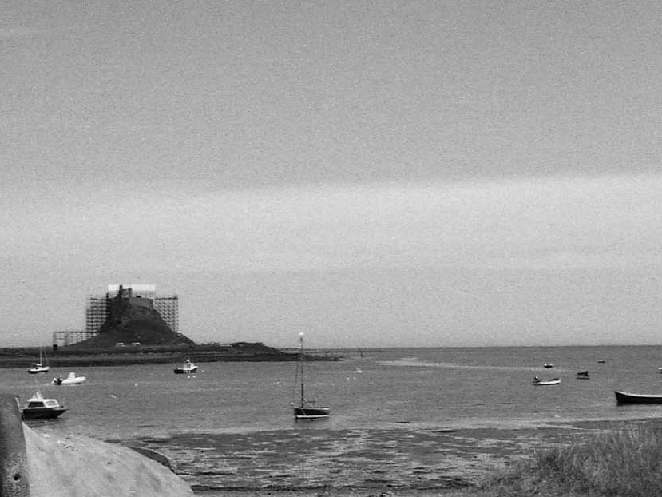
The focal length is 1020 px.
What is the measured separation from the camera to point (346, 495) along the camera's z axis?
14009 millimetres

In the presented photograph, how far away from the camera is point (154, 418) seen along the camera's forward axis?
162 feet

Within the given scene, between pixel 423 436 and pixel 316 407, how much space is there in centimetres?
1524

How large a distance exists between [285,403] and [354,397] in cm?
833

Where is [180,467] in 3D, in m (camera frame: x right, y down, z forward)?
(-3.65, 5.33, 24.65)

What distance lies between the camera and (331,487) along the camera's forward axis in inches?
601

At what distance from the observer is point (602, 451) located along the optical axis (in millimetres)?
15576

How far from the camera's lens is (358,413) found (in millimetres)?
51032

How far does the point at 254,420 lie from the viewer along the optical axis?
46.8 m

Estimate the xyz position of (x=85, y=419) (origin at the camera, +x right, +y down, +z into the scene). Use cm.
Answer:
(-1190, 838, 4990)

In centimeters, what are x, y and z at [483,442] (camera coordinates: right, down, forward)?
(497, 632, 3260)

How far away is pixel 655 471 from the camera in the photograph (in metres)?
14.1

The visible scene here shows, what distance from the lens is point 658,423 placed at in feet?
136

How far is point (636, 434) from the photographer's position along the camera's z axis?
1733 centimetres
